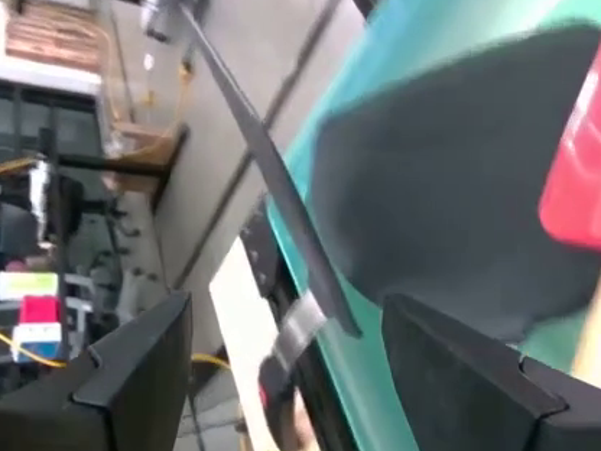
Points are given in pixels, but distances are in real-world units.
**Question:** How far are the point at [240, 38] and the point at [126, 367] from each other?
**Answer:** 247.1 cm

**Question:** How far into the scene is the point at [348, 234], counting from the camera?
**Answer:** 22.7 cm

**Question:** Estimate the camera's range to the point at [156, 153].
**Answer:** 300.1 cm

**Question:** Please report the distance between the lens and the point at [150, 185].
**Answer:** 315.0 cm

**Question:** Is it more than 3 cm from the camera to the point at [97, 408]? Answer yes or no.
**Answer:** yes

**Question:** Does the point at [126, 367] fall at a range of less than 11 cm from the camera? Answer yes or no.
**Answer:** yes

